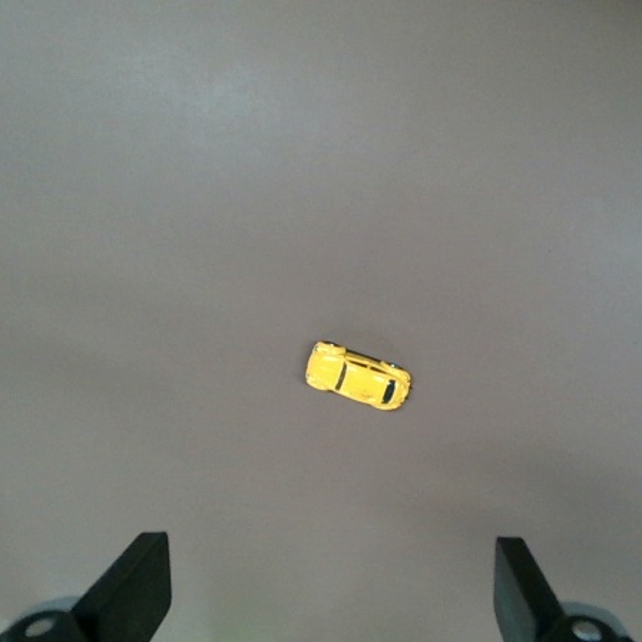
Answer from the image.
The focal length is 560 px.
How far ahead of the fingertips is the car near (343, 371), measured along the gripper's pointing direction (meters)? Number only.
0.387

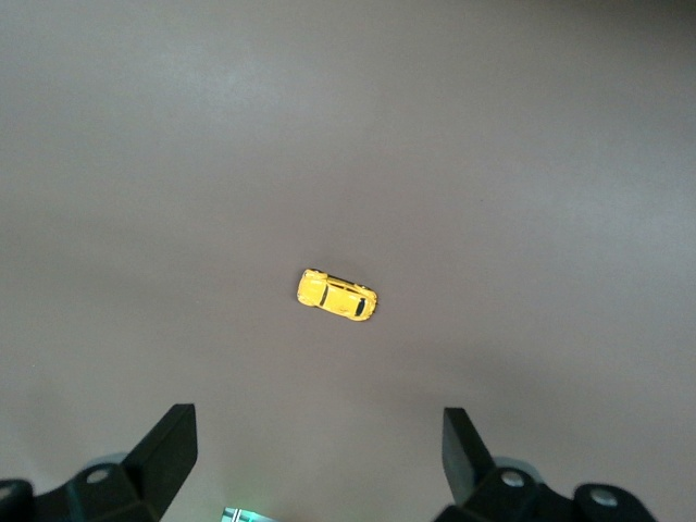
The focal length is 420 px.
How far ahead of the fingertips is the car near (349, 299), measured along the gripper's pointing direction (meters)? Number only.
0.386

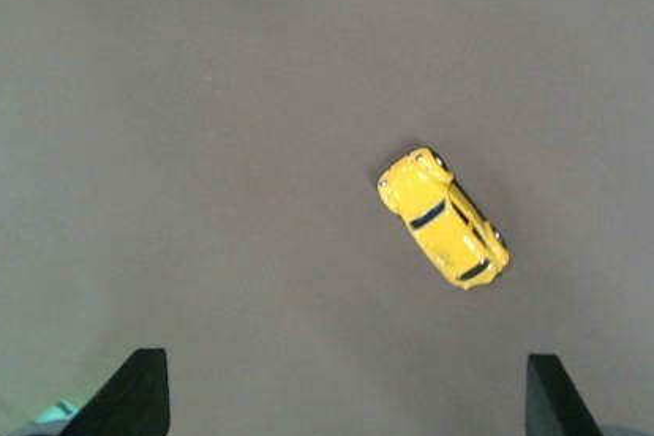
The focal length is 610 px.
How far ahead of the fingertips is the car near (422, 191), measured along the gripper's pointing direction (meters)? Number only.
0.242

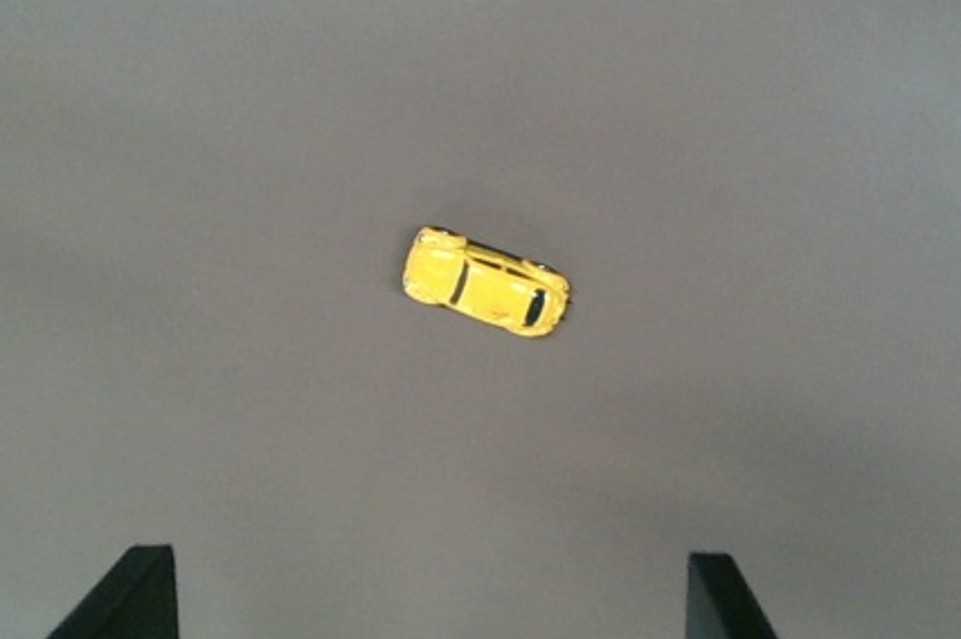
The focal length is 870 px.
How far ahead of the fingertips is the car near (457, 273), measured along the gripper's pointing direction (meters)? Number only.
0.385

